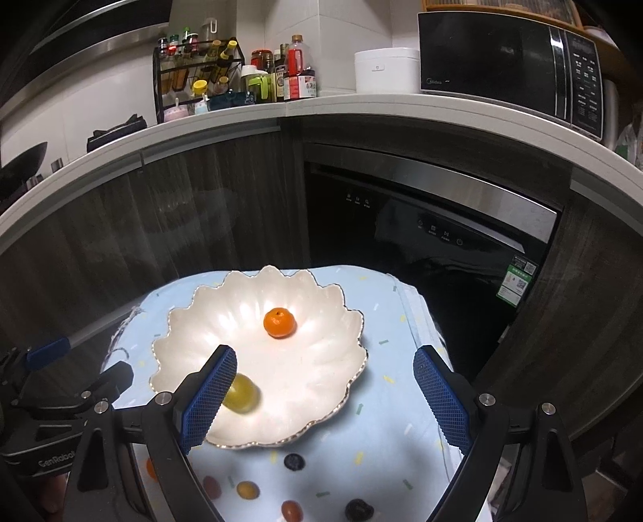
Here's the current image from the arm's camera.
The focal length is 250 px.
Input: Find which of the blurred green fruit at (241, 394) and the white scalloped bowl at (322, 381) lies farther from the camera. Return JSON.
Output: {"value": "white scalloped bowl"}
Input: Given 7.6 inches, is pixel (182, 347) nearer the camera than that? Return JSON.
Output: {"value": false}
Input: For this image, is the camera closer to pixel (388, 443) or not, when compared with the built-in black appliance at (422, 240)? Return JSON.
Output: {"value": true}
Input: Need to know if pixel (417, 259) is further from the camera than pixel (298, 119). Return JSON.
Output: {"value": false}
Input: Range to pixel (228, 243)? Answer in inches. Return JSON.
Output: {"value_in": 24.9}
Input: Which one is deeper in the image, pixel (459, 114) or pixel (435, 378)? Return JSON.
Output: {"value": "pixel (459, 114)"}
